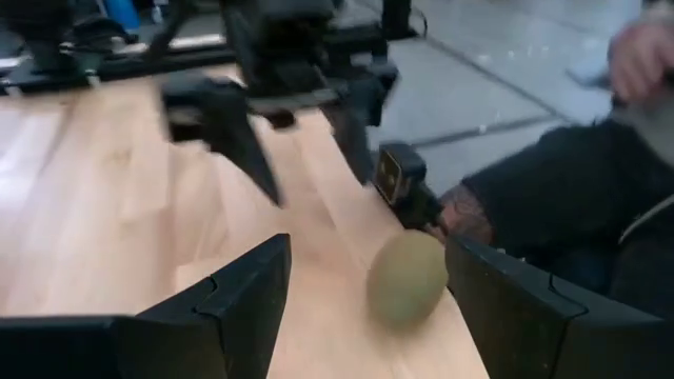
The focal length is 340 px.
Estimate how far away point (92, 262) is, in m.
0.283
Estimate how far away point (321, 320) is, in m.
0.244
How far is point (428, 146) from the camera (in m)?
1.796
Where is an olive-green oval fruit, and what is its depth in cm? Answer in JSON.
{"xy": [408, 277], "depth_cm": 22.8}
